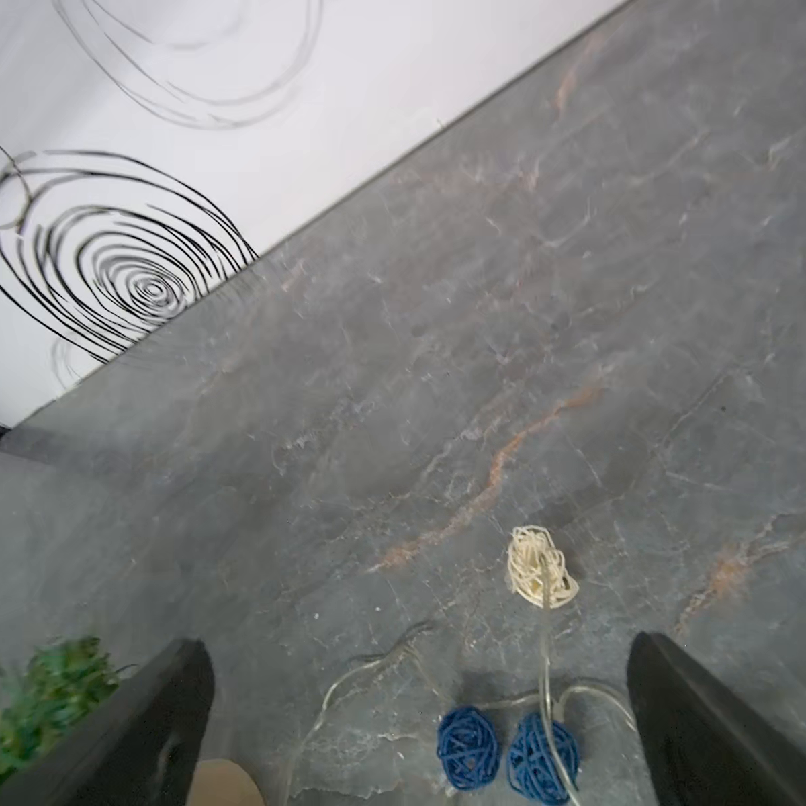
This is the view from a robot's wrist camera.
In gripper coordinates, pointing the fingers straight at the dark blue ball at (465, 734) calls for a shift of 0.8 inches right and 4.8 inches down.
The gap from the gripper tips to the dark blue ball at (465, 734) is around 5.3 inches.
